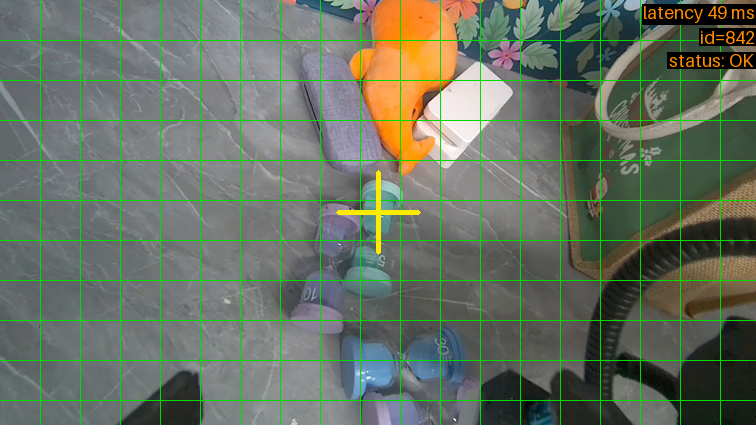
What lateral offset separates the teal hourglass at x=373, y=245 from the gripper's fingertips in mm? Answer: Roughly 8 millimetres to the left for the teal hourglass at x=373, y=245.
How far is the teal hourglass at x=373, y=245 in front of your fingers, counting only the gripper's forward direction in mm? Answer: 228 millimetres or so.
